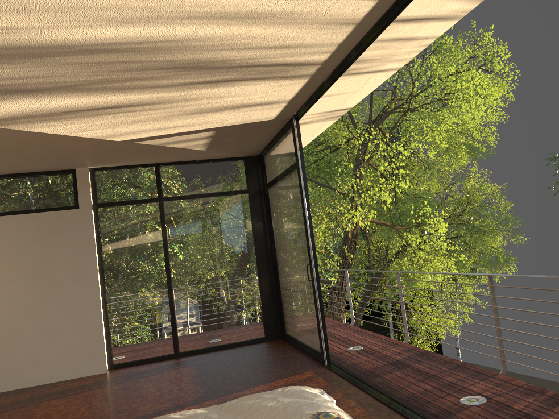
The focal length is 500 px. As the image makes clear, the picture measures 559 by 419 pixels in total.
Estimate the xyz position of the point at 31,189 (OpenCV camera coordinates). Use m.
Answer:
(-2.97, -0.24, 6.23)

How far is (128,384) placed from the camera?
5371 millimetres

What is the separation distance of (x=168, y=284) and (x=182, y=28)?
14.9 feet

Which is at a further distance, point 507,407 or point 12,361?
point 12,361

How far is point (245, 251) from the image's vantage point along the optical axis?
6.75 m

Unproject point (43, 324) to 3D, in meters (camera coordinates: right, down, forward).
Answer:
(-2.73, 1.33, 6.04)

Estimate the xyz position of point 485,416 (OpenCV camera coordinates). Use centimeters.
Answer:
(126, 127, 303)

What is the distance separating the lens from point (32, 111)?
3020mm

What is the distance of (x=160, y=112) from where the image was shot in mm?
3718

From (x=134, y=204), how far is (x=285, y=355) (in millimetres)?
2683

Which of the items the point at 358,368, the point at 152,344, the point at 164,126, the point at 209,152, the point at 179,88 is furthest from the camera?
the point at 152,344

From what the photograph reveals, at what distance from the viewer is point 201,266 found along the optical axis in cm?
660

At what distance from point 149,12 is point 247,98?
1.78 m

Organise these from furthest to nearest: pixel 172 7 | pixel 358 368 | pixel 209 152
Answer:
pixel 209 152
pixel 358 368
pixel 172 7

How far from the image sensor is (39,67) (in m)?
2.47

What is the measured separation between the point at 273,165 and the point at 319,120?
84 cm

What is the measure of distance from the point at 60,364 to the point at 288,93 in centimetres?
423

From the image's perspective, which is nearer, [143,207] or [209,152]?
[209,152]

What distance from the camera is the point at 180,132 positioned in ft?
14.7

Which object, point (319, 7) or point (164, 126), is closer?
point (319, 7)

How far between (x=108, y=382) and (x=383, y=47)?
445cm

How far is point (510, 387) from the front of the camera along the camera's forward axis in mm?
3482

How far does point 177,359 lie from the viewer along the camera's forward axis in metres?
6.36
